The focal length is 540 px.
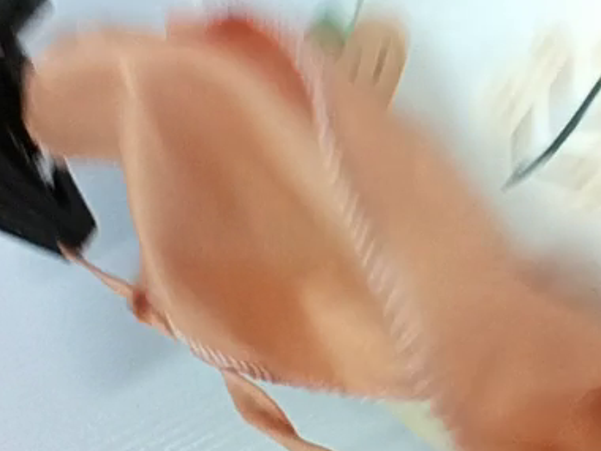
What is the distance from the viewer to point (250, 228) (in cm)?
11.4

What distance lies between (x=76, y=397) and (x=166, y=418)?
47mm

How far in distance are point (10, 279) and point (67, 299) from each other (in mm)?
44

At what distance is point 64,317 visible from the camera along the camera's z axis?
252mm

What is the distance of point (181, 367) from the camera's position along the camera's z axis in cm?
23.0

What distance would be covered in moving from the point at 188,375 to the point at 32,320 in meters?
0.094

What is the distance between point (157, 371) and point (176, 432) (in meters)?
0.030

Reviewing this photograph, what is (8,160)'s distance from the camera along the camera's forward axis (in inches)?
6.54

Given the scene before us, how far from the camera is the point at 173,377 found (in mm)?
228

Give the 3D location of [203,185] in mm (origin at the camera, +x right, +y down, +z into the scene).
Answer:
(-21, -8, 116)

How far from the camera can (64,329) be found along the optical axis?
0.249 meters

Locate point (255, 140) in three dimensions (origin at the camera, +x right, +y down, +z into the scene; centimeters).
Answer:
(-0.9, -1.8, 11.2)

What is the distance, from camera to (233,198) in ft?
0.376

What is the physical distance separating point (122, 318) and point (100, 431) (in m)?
0.054

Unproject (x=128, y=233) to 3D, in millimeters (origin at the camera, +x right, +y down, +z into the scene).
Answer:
(-90, 4, 275)

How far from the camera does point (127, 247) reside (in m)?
0.270

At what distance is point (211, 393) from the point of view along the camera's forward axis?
22.2 centimetres

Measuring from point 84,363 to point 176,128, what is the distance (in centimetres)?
16.6
